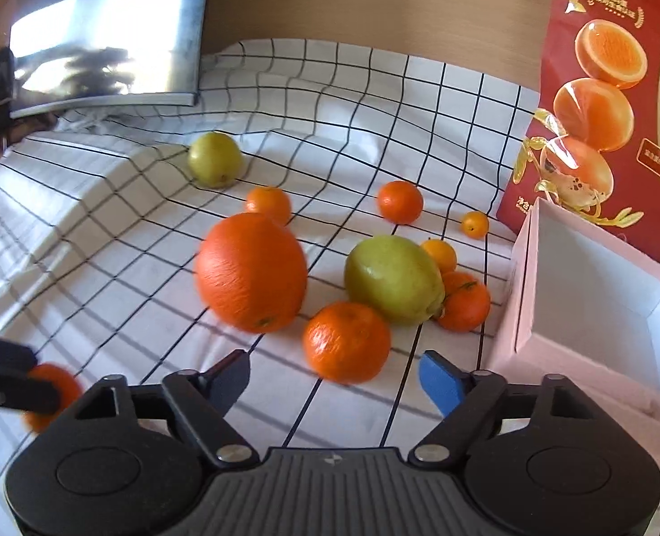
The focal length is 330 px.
Prompt: I wonder if the spot at pixel [323, 138] is further away from the camera than the spot at pixel [553, 273].
Options: No | Yes
Response: Yes

Prompt: Which sits further from the lens, the spot at pixel [471, 326] or the spot at pixel [491, 21]?
Options: the spot at pixel [471, 326] | the spot at pixel [491, 21]
Response: the spot at pixel [491, 21]

Prompt: Would the spot at pixel [353, 455] be more than 4 cm from the camera in this shot?
Options: No | Yes
Response: Yes

Prompt: If I'm looking through this camera, how far away is the spot at pixel [568, 306]?
Options: 69.5 cm | 42.3 cm | 114.2 cm | 25.8 cm
Response: 25.8 cm

Prompt: How far away from the viewer does the spot at pixel [144, 303] sit?
Options: 14.4 cm | 22.7 cm
Response: 22.7 cm

Prompt: What's the spatial distance between the spot at pixel [553, 273] and the spot at pixel [144, 303]?
Options: 62.8 cm | 22.6 cm | 37.7 cm | 13.6 cm
Response: 37.7 cm

Prompt: how far is the spot at pixel [471, 326] from the spot at pixel [491, 21] in real life
Options: 74.5 cm | 17.0 cm | 156.0 cm | 35.6 cm
Response: 35.6 cm

